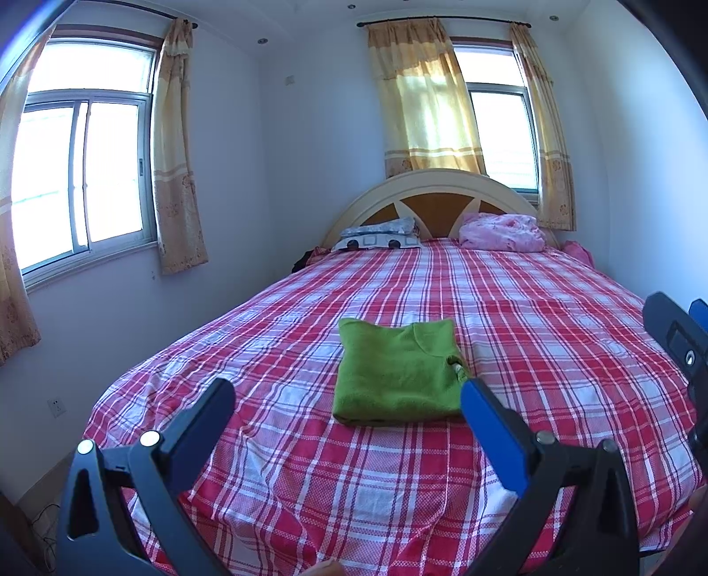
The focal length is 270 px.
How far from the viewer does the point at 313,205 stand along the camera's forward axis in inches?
82.03

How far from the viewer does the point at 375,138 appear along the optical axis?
179.1 cm

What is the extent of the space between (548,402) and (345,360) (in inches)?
12.88

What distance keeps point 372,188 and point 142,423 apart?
1.958m

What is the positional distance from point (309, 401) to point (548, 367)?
16.28 inches

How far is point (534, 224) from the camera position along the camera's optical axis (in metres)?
1.312

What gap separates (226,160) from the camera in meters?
1.612

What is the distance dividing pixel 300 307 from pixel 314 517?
0.642 meters

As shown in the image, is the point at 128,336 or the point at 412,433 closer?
the point at 412,433

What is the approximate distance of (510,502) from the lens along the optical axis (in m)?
0.181

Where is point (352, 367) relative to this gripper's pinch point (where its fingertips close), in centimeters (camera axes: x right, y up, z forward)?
(1.0, -6.1, 26.9)

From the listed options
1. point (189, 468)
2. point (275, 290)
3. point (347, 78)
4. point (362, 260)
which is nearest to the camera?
point (189, 468)

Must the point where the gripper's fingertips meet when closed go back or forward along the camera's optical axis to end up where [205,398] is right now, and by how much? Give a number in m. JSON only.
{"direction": "back", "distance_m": 0.044}

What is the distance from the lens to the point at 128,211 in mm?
1110

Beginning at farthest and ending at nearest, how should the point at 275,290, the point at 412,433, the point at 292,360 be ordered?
the point at 275,290
the point at 292,360
the point at 412,433

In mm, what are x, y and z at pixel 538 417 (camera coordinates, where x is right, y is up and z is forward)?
(263, -155, 278)

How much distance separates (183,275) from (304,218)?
1101mm

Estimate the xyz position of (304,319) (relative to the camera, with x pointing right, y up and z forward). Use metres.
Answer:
(-0.112, -0.044, 0.722)

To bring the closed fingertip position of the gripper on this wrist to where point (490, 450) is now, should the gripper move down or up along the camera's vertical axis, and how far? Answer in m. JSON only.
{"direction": "down", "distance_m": 0.019}

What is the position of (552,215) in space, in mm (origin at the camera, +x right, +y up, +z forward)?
(1472, 626, 1448)

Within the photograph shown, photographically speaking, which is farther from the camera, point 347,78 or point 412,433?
point 347,78

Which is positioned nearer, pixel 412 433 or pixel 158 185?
pixel 412 433

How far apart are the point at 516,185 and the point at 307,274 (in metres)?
1.699

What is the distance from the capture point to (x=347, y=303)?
31.92 inches

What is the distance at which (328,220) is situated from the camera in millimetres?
2091

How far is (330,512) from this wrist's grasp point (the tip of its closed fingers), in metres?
0.217

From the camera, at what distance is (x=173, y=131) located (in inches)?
43.21
